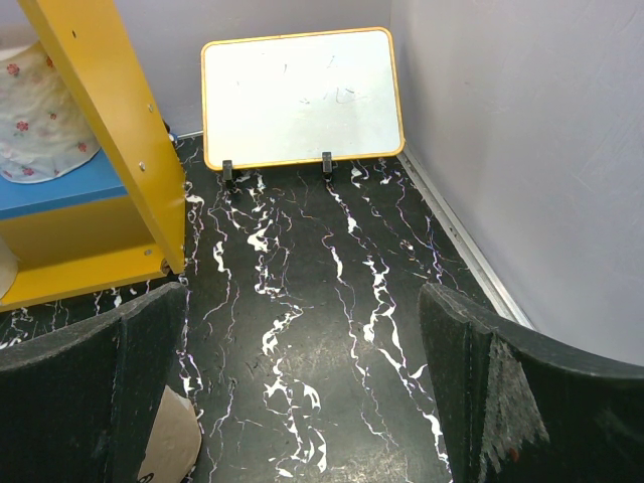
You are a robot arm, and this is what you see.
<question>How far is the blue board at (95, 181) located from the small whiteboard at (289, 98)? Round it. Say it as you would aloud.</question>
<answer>Twelve inches</answer>
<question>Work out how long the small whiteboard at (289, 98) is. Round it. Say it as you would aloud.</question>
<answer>Twelve inches</answer>
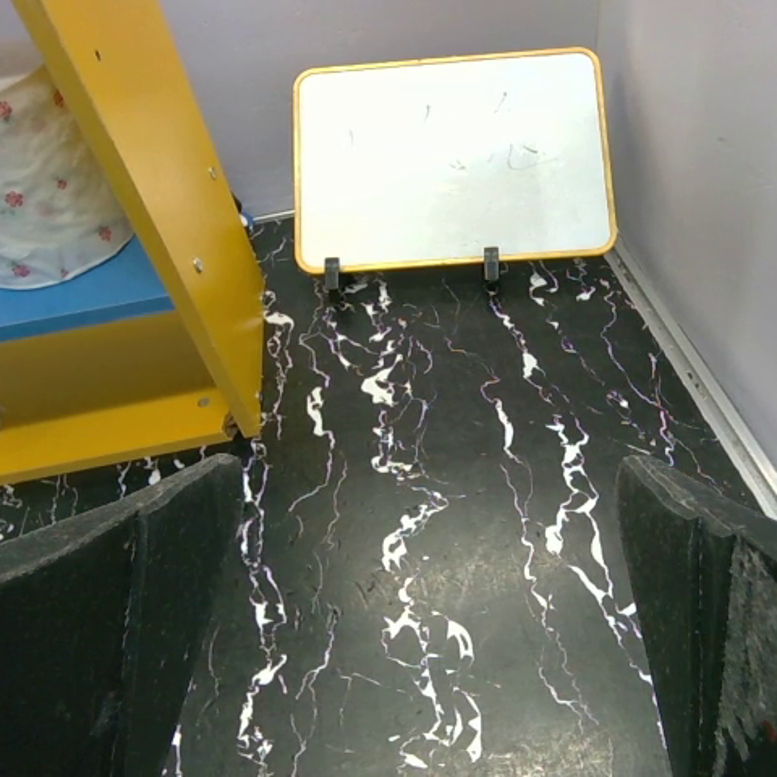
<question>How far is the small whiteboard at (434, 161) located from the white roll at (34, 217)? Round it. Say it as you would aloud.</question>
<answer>Thirteen inches</answer>
